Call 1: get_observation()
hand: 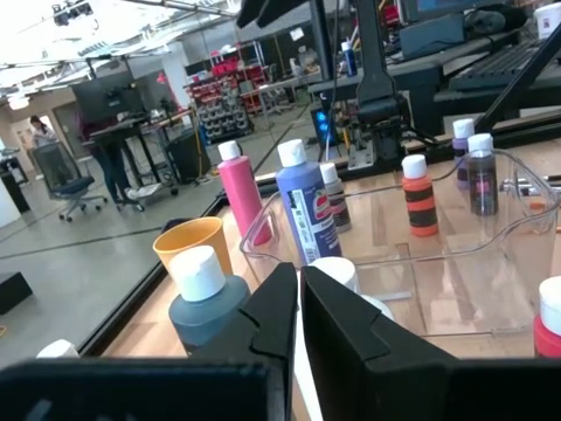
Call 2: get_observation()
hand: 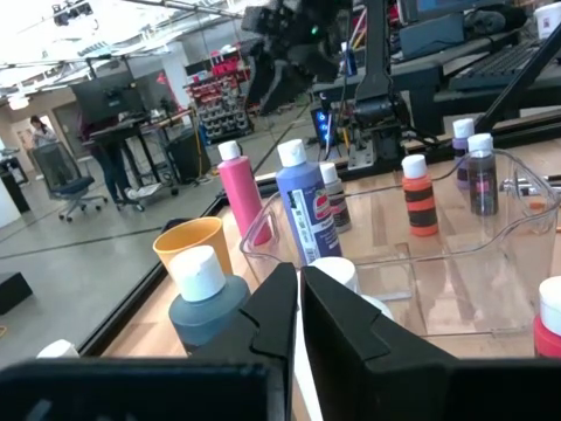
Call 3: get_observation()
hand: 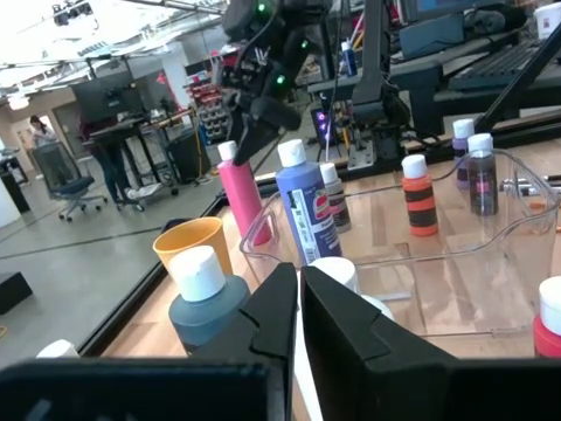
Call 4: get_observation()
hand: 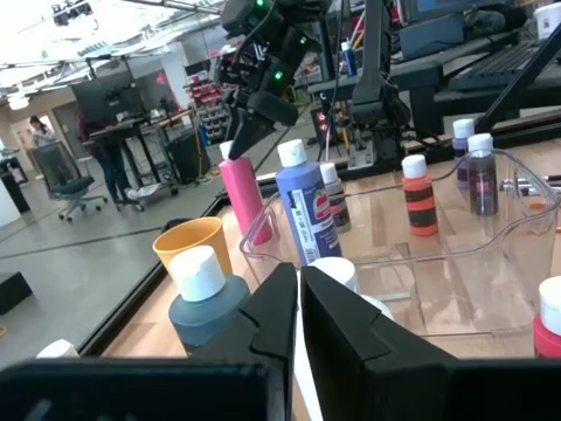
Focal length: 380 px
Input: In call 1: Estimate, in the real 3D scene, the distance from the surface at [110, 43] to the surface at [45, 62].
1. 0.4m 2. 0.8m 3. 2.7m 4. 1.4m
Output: 2
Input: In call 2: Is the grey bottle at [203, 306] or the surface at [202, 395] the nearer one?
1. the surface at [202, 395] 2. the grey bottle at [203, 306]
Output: 1
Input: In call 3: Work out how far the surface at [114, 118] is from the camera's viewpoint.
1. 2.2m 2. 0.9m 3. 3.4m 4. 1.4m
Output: 3
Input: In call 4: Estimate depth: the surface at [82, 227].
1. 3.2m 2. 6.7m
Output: 1
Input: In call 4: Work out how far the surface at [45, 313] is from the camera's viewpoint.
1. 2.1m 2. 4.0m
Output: 1
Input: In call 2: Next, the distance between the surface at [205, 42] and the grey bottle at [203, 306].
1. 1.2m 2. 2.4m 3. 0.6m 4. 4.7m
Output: 4
